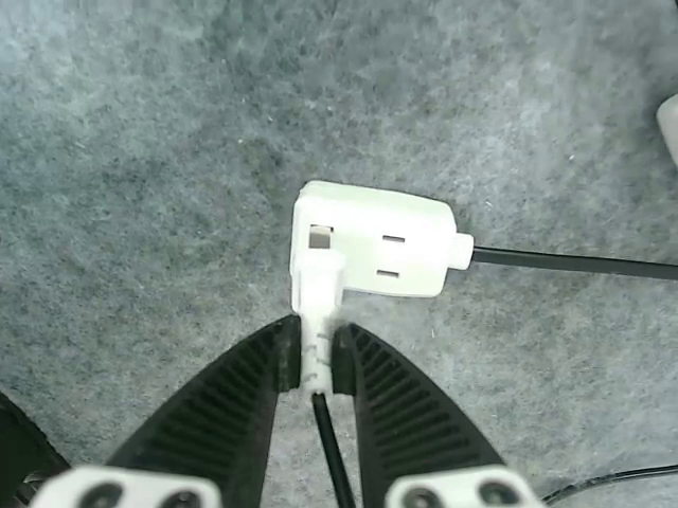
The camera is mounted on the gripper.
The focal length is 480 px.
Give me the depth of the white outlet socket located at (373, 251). 14.8cm
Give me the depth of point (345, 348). 12.2cm
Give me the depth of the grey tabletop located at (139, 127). 14.8cm
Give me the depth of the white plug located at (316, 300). 13.8cm
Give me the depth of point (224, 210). 16.1cm
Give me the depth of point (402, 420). 9.3cm
